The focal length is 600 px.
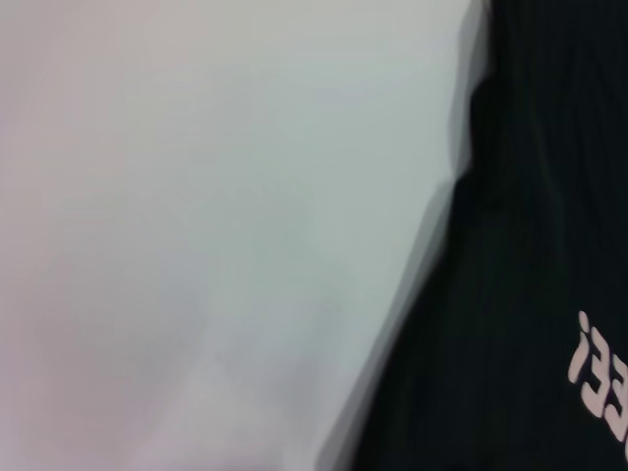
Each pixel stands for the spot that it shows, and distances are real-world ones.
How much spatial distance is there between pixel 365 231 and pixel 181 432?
107mm

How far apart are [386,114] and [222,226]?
106 mm

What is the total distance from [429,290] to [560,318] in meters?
0.14

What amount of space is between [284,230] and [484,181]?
131 millimetres

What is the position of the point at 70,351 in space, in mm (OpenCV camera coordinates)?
(-57, 27, 144)

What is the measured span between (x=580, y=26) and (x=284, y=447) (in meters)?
0.39

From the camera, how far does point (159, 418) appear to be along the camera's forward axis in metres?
0.16

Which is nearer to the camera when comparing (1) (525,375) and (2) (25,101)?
(2) (25,101)

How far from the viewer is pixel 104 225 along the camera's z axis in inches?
6.10

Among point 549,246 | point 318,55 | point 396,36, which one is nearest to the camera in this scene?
point 318,55

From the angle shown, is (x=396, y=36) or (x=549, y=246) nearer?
(x=396, y=36)

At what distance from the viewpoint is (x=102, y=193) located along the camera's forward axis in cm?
15.6

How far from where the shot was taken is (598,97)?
0.45 m

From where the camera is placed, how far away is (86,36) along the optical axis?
0.521ft

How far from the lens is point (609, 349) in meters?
0.41

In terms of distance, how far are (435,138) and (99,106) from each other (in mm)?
169

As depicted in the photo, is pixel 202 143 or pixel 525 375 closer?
pixel 202 143

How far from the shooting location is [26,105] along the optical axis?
0.475 ft

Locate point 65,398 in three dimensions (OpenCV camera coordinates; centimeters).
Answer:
(-5.7, 3.8, 14.2)

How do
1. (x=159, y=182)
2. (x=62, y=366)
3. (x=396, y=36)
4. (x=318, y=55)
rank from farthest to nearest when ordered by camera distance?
1. (x=396, y=36)
2. (x=318, y=55)
3. (x=159, y=182)
4. (x=62, y=366)

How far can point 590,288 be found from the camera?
0.40m

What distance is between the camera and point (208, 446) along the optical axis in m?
0.17

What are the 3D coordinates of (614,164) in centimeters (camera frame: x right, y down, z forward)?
(23.5, -5.7, 46.1)
